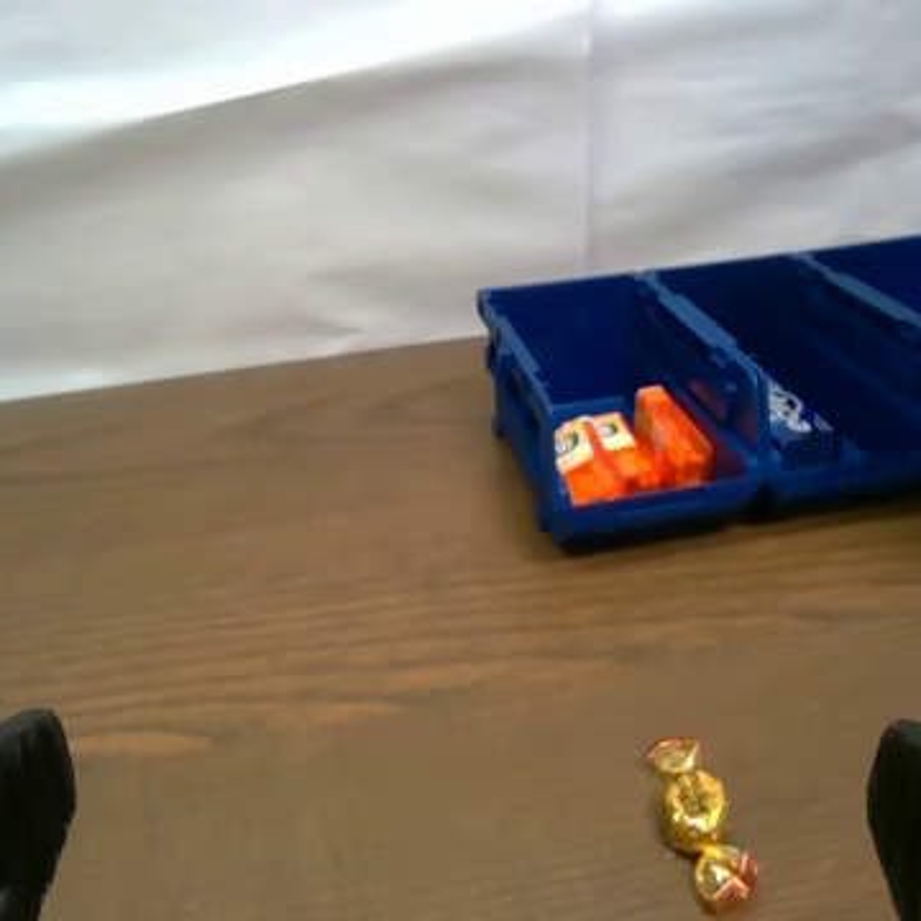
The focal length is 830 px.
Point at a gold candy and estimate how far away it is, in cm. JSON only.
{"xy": [694, 809], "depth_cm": 26.4}
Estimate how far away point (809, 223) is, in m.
0.62
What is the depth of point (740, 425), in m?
0.38
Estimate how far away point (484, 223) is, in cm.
57.6
